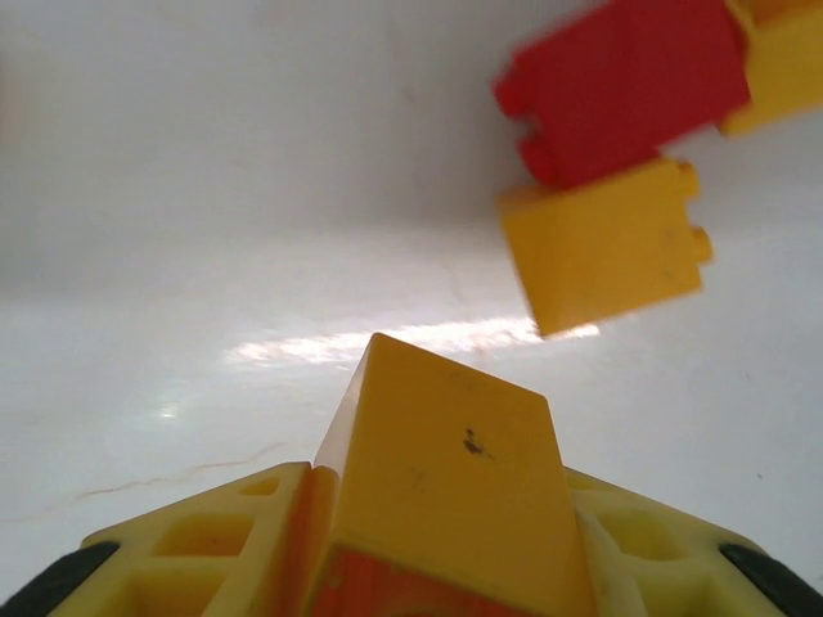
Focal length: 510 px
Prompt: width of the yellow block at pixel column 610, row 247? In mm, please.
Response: 38 mm.

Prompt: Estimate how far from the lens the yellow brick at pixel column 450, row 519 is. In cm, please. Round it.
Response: 6 cm.

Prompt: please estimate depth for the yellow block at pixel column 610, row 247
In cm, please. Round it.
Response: 11 cm.

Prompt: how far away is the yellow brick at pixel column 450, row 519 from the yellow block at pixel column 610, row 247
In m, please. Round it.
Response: 0.07 m.

